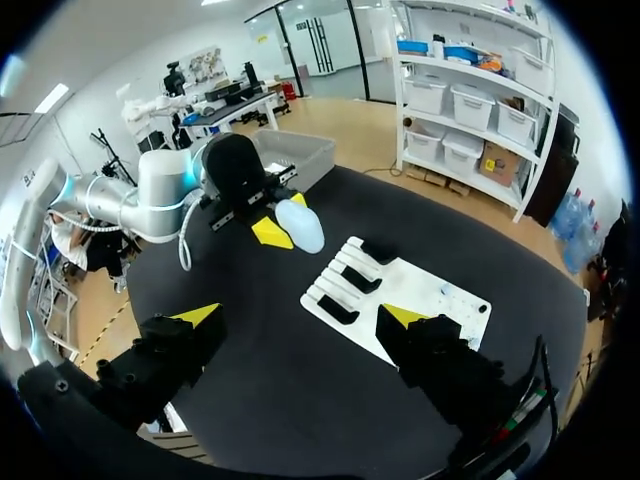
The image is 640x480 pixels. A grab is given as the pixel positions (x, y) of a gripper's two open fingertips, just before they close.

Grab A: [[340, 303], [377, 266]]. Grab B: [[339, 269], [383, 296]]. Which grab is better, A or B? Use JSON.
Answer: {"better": "B", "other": "blocked"}

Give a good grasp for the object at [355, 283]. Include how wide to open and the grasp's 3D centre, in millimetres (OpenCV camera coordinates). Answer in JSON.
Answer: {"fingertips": [[352, 294], [367, 274]], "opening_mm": 42, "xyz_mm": [83, 80, 320]}

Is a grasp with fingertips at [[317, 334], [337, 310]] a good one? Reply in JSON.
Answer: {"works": false, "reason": "finger_hits_object"}

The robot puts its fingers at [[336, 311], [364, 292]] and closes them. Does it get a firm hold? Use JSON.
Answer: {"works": false, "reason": "finger_hits_object"}

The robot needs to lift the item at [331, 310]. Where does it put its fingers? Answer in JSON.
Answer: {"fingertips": [[329, 324], [346, 302]]}

